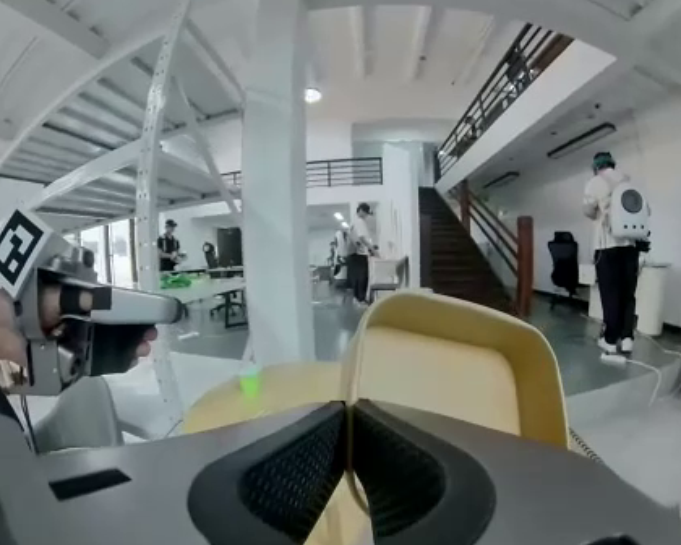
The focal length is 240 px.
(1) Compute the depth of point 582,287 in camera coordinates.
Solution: 2.61 m
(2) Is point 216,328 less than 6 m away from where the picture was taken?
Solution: Yes
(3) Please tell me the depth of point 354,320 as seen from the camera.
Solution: 3.25 m
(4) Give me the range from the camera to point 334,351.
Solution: 2.33 m
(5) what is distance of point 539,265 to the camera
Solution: 3.65 m
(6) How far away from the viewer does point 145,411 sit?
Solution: 0.69 m
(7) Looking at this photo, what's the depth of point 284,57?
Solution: 0.91 m
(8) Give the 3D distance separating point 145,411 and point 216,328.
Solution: 2.58 m
